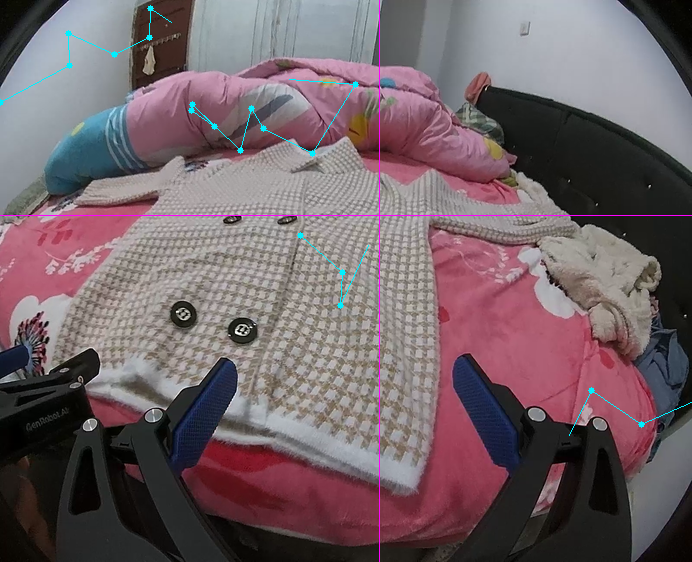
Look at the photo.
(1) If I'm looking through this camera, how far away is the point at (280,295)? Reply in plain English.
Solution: 25.9 centimetres.
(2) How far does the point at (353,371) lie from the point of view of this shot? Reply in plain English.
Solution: 20.5 centimetres from the camera.
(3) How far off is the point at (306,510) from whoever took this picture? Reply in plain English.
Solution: Its depth is about 14.6 centimetres.
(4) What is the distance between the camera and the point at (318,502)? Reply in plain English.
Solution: I'd say 14.9 centimetres.
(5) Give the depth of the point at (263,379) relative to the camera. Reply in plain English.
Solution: The point at (263,379) sits about 18.9 centimetres away.
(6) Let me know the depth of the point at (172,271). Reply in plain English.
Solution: Looks like 26.2 centimetres.
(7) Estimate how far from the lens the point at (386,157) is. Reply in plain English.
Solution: I'd say 72.5 centimetres.
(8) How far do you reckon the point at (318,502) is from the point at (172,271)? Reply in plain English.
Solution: 27.5 centimetres
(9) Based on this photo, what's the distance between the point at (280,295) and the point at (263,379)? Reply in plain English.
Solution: Approximately 9.4 centimetres.
